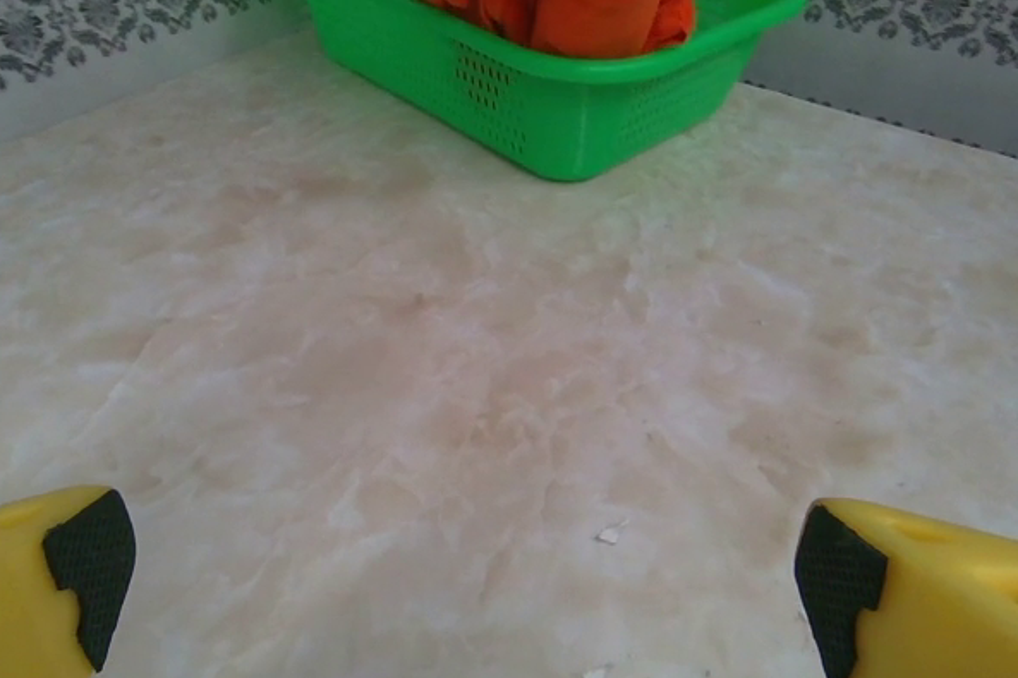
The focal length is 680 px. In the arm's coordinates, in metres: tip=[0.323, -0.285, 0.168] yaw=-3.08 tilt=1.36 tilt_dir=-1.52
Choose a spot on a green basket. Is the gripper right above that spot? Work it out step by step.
Green basket: pixel (606, 103)
Going straight down, the gripper lands: below the image
Offset right in the image ≈ 0.084 m
Offset up in the image ≈ 0.311 m
Image right, in the arm's axes = (cos(yaw), sin(yaw)) = (cos(-3.08), sin(-3.08)) = (-0.998, -0.062)
Image up, in the arm's axes = (-sin(yaw), cos(yaw)) = (0.062, -0.998)
Move = offset right * image right + offset up * image up = 0.084 * (-0.998, -0.062) + 0.311 * (0.062, -0.998) = (-0.065, -0.316) m
Target = tip + move = (0.323, -0.285) + (-0.065, -0.316) = (0.258, -0.601) m
Length of the move = sqrt((-0.065)^2 + (-0.316)^2) = 0.323 m
Lined up (within 0.02 m)? 0.323 >= 0.02, so no
